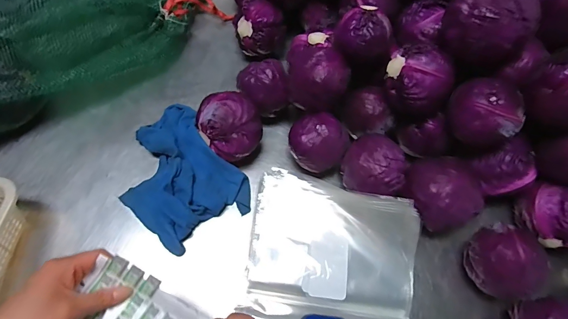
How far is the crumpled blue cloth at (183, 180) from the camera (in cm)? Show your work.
Opposite edges: (166, 108), (249, 212)
Physical size ≈ 23.3 cm
Apparent size = √((249 − 166)² + (212 − 108)²) = 133 px
Focal length ≈ 340 px
Distance from the camera = focal length × physical size / apparent size = 340 × 23.3 / 133 = 59.6 cm
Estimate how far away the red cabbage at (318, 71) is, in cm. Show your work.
Opposite edges: (318, 31), (318, 111)
Physical size ≈ 13.7 cm
Apparent size = 111 − 31 = 80 px
Distance from the camera = focal length × physical size / apparent size = 340 × 13.7 / 80 = 58.2 cm
